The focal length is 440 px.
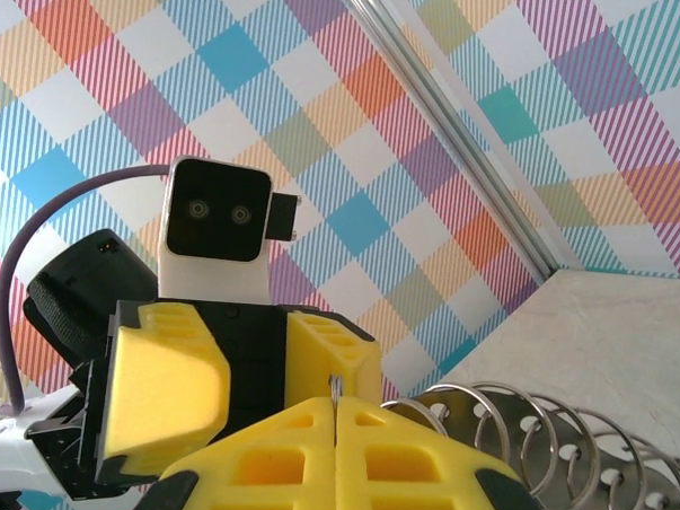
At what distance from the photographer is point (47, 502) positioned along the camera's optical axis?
668 millimetres

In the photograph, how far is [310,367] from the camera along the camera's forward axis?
156mm

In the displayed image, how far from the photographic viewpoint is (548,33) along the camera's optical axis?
0.55 m

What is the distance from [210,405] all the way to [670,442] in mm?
501

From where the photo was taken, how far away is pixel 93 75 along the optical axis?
682 millimetres

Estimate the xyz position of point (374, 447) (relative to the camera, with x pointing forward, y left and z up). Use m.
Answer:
(0.071, -0.006, -0.031)

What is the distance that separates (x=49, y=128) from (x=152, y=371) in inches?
28.58

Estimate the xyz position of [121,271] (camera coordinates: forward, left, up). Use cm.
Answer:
(24.8, 12.5, -0.9)

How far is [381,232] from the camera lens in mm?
804

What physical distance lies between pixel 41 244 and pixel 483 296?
77.2cm

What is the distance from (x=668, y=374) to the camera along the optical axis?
49.9cm

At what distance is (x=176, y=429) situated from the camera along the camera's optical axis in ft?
0.34

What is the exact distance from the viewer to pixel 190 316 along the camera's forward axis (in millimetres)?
146

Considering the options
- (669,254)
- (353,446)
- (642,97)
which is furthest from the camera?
(669,254)

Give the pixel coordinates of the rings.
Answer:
[548, 439]

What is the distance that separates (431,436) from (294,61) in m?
0.78

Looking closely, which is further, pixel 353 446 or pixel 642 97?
pixel 642 97

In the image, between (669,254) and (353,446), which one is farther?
(669,254)
